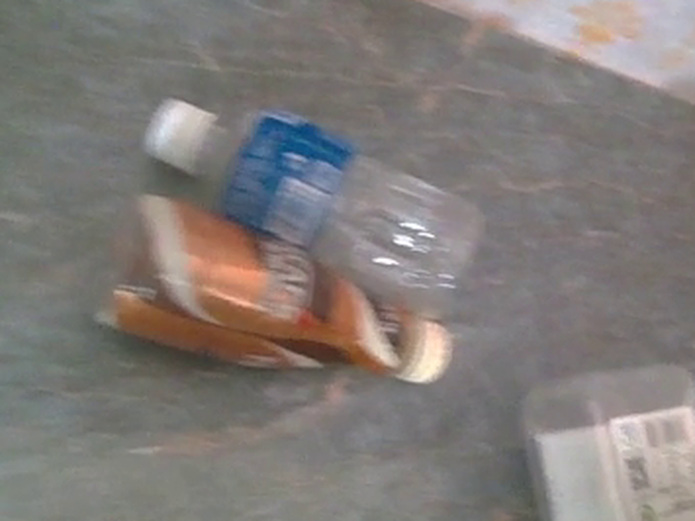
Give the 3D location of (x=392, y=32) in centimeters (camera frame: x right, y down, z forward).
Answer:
(3.0, -14.8, 50.3)

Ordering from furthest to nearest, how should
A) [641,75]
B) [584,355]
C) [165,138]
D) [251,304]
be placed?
[641,75], [584,355], [165,138], [251,304]

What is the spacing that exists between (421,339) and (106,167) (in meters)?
0.17

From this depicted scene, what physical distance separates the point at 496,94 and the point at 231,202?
9.36 inches

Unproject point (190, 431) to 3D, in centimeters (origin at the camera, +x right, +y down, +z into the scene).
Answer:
(-6.9, 7.7, 35.2)

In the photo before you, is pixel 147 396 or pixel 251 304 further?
pixel 147 396

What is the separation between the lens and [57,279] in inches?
14.03

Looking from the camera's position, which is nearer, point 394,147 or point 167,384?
point 167,384

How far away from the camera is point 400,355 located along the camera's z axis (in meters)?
0.37

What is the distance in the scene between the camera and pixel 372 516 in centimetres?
36.9

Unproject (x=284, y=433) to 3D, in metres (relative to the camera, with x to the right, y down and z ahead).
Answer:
(-0.029, 0.082, 0.368)

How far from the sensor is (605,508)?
34.5cm

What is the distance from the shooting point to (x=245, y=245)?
1.084 ft

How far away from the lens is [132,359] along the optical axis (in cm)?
35.5

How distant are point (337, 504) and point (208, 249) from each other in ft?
0.45

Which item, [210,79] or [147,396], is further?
[210,79]

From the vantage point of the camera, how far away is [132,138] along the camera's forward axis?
1.306 ft

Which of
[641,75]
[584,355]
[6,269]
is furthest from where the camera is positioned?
[641,75]

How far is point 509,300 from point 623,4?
24.0 cm

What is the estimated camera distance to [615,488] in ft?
1.12

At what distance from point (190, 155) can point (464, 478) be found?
21.3cm

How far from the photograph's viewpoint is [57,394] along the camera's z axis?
337mm

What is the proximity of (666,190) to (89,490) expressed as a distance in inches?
17.33
